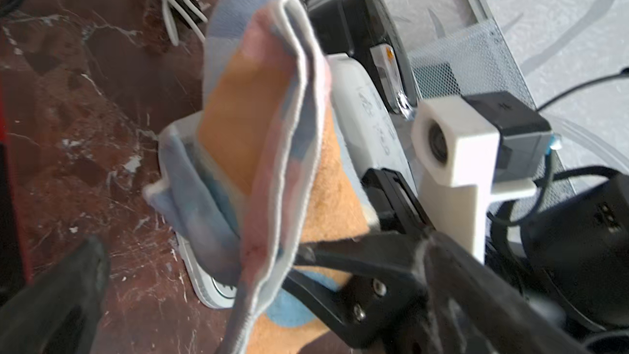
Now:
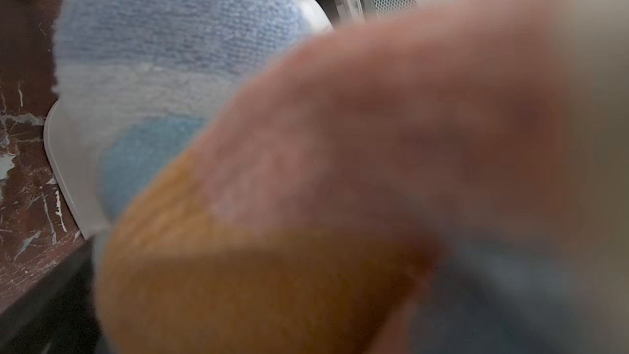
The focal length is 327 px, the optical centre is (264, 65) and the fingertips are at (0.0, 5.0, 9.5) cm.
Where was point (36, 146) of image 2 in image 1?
[153, 155]
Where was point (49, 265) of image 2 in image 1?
[151, 245]
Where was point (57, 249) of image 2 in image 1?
[158, 235]
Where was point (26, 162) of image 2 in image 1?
[146, 164]
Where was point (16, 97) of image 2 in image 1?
[145, 118]
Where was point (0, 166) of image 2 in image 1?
[132, 163]
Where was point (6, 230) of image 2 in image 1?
[131, 209]
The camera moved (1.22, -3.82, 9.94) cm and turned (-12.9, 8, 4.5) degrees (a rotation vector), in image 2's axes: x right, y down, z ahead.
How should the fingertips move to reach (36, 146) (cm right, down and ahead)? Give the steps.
In image 1: (153, 155)
Lens distortion: small
Without the rotation = (153, 155) rotated by (12.9, -8, -4.5) degrees = (110, 92)
Shift in x = 110 - 36 = 74 px
Pixels from centre = 110 - 264 = -154 px
Depth = (focal length * move right - pixels from centre * move ahead) / shift = (327 * 1.22 - (-154) * 9.94) / 74 = (398.94 - (-1530.76)) / 74 = 1929.7 / 74 = 26.1 cm
Right of the camera: about -18.2 cm
Down from the camera: about 6.1 cm
Offset = (right, down, depth) - fingertips = (-18.2, 6.1, 26.1) - (0.0, 5.0, 9.5) = (-18.2, 1.1, 16.6) cm
Is that point where the fingertips would close? no
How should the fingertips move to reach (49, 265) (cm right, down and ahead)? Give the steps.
In image 1: (151, 245)
Lens distortion: small
Without the rotation = (151, 245) rotated by (12.9, -8, -4.5) degrees = (122, 175)
Shift in y = 175 - 265 = -90 px
Pixels from centre = 175 - 65 = 110 px
Depth = (focal length * move down - pixels from centre * move ahead) / shift = (327 * (-3.82) - 110 * 9.94) / (-90) = (-1249.14 - 1093.4) / (-90) = -2342.54 / (-90) = 26.0 cm
Right of the camera: about -17.2 cm
Down from the camera: about 15.0 cm
Offset = (right, down, depth) - fingertips = (-17.2, 15.0, 26.0) - (0.0, 5.0, 9.5) = (-17.2, 10.0, 16.5) cm
Is that point where the fingertips would close? no
